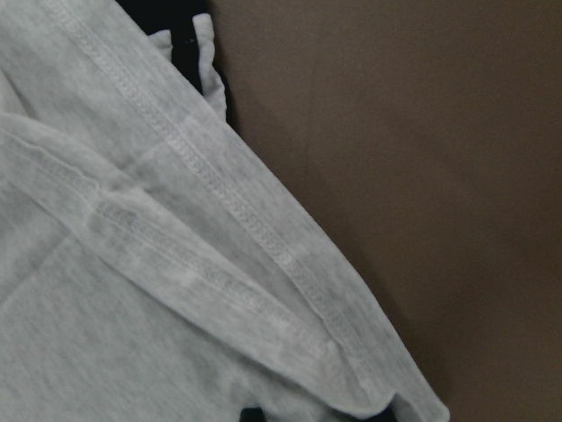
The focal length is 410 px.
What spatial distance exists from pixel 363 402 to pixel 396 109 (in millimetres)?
105

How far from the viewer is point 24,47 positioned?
162 mm

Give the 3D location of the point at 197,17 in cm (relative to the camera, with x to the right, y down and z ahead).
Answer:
(-3.2, -7.4, 15.6)

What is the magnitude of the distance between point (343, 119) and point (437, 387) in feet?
0.338

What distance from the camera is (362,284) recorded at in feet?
0.479

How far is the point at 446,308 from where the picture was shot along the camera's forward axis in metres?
0.148

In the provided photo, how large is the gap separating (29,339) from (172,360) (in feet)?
0.191

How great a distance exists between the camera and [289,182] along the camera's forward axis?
0.154 m

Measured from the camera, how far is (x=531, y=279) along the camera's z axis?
14.6cm

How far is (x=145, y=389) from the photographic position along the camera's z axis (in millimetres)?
156

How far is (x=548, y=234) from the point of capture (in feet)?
0.477

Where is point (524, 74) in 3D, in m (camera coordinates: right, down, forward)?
(0.087, -0.049, 0.147)

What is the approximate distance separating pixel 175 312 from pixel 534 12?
17.1cm

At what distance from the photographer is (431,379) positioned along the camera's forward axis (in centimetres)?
14.9

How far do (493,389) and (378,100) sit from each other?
0.112 meters

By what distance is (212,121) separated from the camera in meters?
0.154

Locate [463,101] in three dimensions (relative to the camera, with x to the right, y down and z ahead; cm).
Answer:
(6.6, -4.0, 14.9)

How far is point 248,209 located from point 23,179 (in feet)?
0.293
